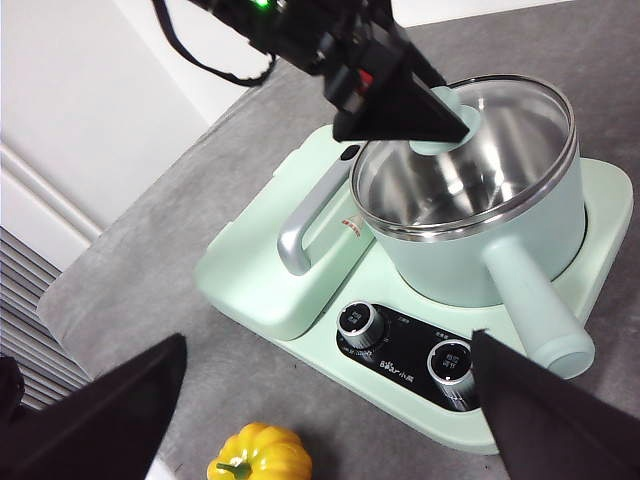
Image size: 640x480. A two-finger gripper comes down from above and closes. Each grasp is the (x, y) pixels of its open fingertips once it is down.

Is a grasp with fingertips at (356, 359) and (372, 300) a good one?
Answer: No

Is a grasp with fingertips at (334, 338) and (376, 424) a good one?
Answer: No

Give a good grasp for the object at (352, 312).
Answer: [[327, 323], [399, 345]]

